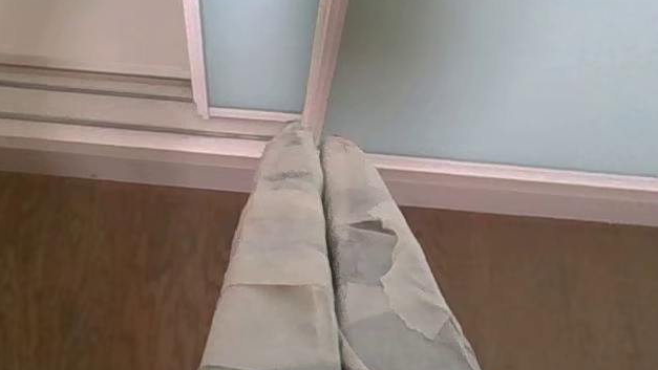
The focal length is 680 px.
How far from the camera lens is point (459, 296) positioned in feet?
2.591

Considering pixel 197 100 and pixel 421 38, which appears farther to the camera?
pixel 197 100

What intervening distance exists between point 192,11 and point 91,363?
1.243ft

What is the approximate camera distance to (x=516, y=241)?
2.728ft

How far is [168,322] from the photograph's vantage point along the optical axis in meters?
0.721

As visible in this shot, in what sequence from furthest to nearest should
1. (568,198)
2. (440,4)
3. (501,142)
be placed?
1. (568,198)
2. (501,142)
3. (440,4)

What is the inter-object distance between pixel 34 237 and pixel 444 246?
1.552ft

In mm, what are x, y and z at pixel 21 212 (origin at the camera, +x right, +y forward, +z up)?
(-355, 752, -32)

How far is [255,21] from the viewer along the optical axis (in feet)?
1.958

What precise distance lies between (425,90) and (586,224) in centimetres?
34.2

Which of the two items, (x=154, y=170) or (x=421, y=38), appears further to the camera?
(x=154, y=170)

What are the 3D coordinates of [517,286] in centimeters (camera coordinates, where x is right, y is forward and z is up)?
(21.4, 80.6, -11.7)

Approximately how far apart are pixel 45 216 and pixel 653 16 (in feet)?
2.059

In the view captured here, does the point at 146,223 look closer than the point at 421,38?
No

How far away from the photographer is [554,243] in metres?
0.838

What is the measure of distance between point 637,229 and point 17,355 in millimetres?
729

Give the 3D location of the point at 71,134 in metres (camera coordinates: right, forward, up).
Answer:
(-0.283, 0.724, 0.056)

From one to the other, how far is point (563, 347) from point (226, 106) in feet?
1.501

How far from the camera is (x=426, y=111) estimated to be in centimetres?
65.7

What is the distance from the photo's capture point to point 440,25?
1.786ft

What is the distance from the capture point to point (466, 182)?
78.2cm

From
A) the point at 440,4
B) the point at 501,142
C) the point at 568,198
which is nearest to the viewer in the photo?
the point at 440,4

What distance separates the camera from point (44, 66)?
0.756 m
